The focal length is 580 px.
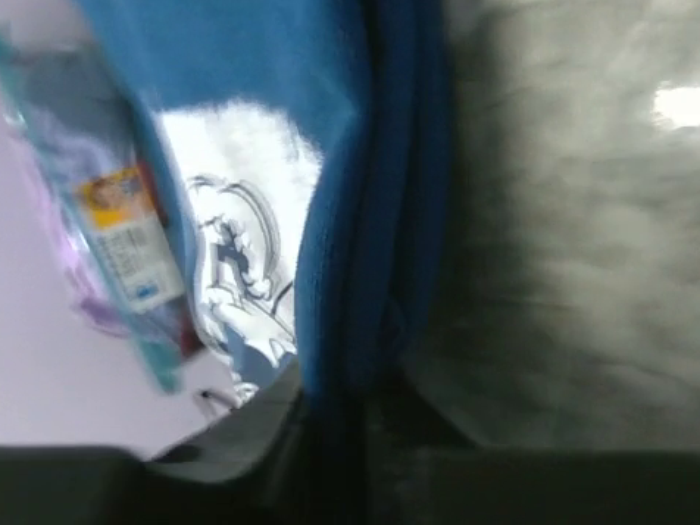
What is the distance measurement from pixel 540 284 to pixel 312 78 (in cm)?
5.1

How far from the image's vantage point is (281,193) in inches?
5.34

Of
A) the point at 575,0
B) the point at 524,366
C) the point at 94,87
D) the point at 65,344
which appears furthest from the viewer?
the point at 65,344

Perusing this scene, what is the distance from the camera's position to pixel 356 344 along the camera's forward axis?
102 millimetres

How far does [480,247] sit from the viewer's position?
0.343ft

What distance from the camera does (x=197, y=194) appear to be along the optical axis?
18.0 cm

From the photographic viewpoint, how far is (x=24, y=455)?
0.112ft

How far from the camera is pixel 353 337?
4.00 inches

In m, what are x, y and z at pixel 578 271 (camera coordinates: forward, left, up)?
(0.083, -0.034, -0.001)

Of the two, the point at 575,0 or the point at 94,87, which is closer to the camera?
the point at 575,0

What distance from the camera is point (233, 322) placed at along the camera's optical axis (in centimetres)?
19.2

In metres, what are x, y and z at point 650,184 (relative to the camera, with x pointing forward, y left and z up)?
(0.066, -0.035, 0.009)

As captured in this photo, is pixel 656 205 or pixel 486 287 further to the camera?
pixel 486 287

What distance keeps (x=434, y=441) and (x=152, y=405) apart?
81.0cm

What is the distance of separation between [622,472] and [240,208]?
13.7 centimetres

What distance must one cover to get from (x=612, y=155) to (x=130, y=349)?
0.789 meters

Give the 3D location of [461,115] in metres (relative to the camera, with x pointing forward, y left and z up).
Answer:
(0.093, -0.018, 0.024)

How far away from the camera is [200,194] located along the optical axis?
0.179 metres

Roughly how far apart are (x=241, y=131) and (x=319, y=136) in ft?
0.131

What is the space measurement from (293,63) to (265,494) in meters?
0.074

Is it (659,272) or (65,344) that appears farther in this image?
(65,344)

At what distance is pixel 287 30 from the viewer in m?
0.102

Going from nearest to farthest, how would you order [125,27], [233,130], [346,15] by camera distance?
[346,15] < [233,130] < [125,27]
